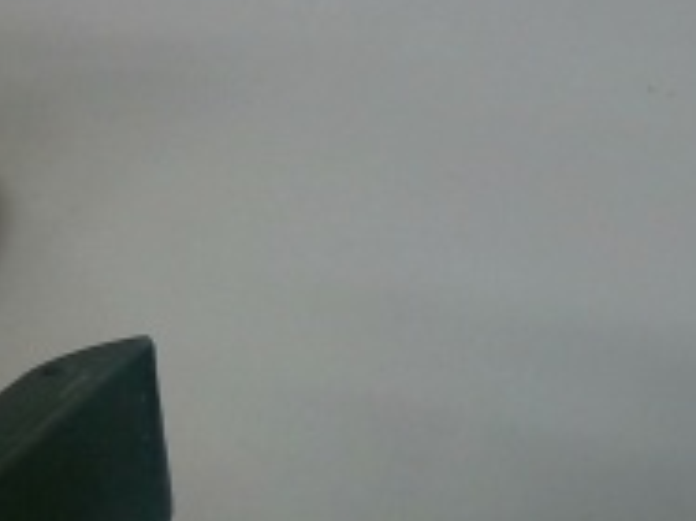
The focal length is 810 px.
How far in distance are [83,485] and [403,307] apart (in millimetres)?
119

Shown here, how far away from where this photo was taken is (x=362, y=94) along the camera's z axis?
0.786 feet

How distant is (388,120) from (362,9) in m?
0.051

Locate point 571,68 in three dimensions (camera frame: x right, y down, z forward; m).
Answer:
(0.063, -0.054, 0.224)

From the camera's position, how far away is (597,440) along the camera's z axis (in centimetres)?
16.0

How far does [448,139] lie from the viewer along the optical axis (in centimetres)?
22.1

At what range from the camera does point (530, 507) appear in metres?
0.156

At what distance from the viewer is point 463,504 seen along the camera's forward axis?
16.1cm

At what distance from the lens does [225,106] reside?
0.252 m

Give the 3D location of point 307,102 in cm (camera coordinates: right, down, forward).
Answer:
(-1.1, -4.6, 24.4)

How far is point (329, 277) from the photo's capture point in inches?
8.03

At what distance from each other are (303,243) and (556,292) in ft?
0.219

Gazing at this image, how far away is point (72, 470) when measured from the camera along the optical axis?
7.9cm

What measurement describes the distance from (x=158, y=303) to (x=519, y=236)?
0.302 ft

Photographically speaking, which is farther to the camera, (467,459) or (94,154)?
(94,154)

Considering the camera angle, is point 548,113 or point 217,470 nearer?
point 217,470

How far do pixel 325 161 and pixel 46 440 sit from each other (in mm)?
159

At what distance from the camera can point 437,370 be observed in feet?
0.592

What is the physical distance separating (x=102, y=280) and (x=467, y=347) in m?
0.100

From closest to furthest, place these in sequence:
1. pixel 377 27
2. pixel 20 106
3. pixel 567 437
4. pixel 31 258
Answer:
1. pixel 567 437
2. pixel 31 258
3. pixel 377 27
4. pixel 20 106

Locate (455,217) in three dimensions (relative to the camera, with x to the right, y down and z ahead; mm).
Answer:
(28, -11, 204)

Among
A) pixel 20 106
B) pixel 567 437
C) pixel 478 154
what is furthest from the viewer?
pixel 20 106

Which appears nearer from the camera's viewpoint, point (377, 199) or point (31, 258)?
point (377, 199)
